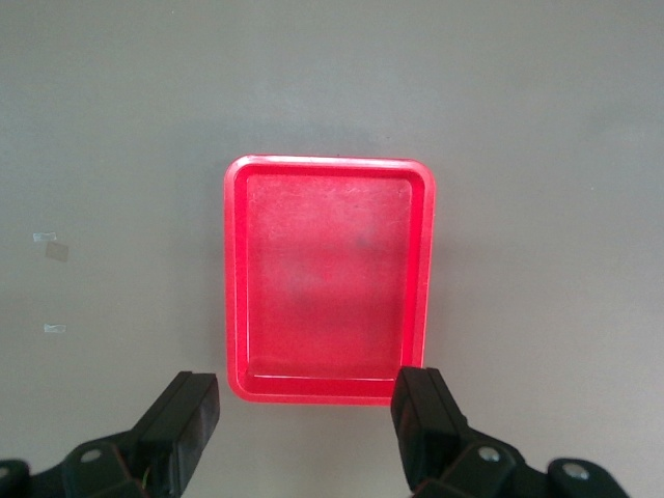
what is distance between the spot at [521, 31] and the red tray at [327, 279]
Report lengths in millimetres. Leave out the unit.
Answer:
399
Which has the larger distance to the camera, the red tray at [327, 279] or the spot at [430, 457]?
Answer:
red tray at [327, 279]
In this picture, how far from the camera is the spot at [528, 87]? Report lengths in millimetres. Leave out the unit.
Answer:
506
Tell me if the spot at [521, 31] is nearer to the camera than 360 mm. True or false?
Answer:
False.
what depth is the spot at [387, 218] at
Report lengths in millimetres. Leave out the unit.
Answer:
534
